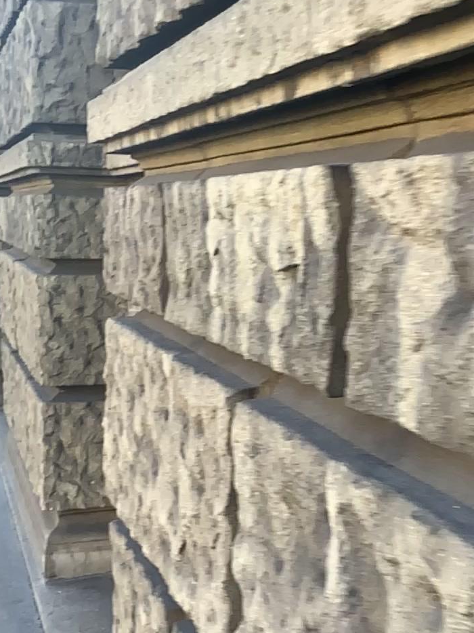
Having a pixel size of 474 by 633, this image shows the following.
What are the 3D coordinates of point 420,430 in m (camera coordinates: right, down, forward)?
(0.16, 0.10, 0.93)

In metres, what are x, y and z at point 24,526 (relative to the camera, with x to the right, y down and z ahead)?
(-0.98, 0.96, 4.95)

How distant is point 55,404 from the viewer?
4.42 metres

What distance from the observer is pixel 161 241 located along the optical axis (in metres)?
1.93

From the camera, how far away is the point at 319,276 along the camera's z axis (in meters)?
1.18

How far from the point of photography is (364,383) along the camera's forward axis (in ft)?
3.48

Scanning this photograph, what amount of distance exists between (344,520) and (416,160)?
382mm

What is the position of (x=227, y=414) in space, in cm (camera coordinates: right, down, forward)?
(-1, 14, 155)

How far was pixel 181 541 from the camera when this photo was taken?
1848 millimetres

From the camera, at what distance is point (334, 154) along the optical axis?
1.21m

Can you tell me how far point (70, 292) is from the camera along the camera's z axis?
4283mm

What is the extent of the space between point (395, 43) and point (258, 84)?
1.12ft

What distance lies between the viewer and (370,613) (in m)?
1.04

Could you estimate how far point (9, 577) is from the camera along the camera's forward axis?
4425 mm
